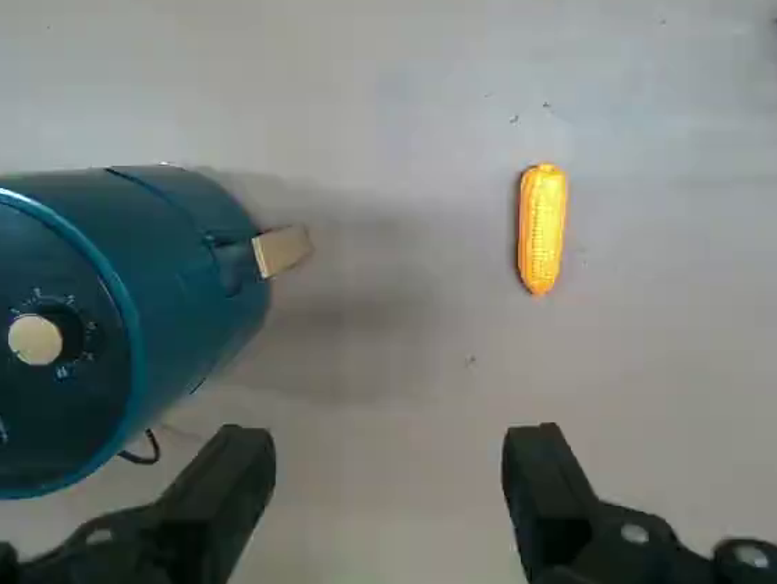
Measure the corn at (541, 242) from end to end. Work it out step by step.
Physical span: about 13.3 cm
Edge pixels: (540, 294), (544, 165)
Apparent span = sqrt((544 - 540)^2 + (294 - 165)^2) = 129 px
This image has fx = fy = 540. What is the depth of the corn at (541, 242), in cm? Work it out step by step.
Depth = focal length * physical span / apparent span = 540 * 13.3 / 129 = 55.7 cm
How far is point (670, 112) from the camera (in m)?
0.552
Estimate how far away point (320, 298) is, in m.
0.593
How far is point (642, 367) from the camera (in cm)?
60.1
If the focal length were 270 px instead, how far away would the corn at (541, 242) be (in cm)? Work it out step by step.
Depth = focal length * physical span / apparent span = 270 * 13.3 / 129 = 27.8 cm
